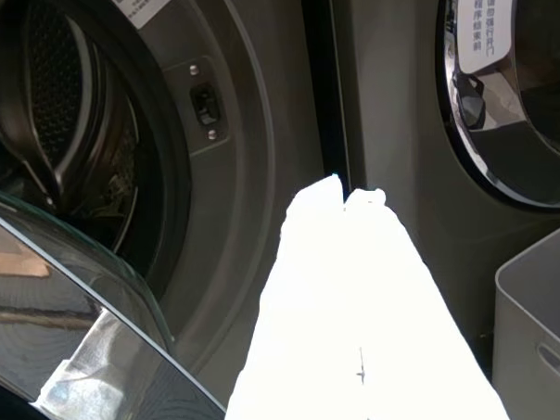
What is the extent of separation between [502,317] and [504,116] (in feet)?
0.756

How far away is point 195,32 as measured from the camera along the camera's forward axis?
47.4 cm

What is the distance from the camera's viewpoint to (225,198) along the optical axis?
0.554 metres

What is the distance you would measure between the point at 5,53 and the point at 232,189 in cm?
50.8

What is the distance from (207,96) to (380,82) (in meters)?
0.151

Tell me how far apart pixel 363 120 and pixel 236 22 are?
0.537 feet

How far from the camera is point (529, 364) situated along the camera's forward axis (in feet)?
2.174

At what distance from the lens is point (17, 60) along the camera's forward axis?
87.3 centimetres

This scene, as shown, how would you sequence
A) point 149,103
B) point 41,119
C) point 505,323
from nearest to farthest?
point 149,103, point 505,323, point 41,119

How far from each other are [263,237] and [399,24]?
22.1cm

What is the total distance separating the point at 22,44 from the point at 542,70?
68.7 centimetres

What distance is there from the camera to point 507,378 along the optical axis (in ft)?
2.370

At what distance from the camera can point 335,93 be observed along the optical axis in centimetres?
55.8

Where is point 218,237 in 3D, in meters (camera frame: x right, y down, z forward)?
(-0.059, 0.026, 0.568)

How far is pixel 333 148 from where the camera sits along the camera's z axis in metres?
0.600

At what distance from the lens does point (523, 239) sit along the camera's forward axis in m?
0.726

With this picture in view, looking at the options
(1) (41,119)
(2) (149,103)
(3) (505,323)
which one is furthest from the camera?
(1) (41,119)

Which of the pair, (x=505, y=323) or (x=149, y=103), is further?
(x=505, y=323)

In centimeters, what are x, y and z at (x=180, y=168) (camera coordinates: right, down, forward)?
(-8.8, -3.6, 52.9)

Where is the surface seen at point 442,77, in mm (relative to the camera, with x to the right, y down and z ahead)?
(141, -115, 531)

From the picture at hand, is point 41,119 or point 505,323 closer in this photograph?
point 505,323

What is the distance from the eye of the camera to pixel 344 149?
595 millimetres
